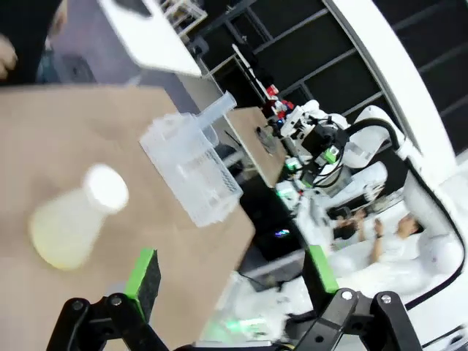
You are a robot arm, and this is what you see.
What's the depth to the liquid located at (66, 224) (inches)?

10.7

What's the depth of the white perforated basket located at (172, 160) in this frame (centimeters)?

61.3

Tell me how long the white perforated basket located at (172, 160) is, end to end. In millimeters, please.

299

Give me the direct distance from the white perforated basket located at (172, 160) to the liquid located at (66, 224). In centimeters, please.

36.0

